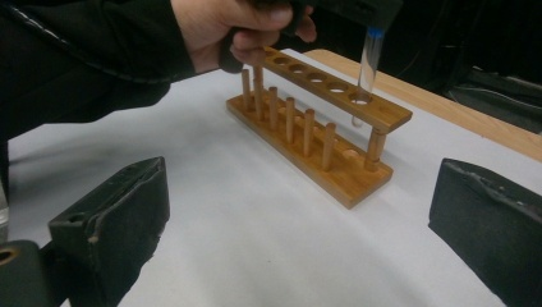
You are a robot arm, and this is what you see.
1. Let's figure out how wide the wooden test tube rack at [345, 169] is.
10.4 cm
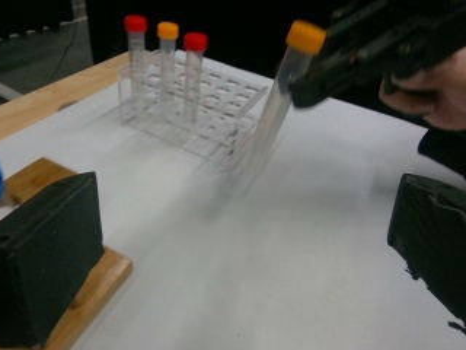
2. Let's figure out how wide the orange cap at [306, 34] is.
2.1 cm
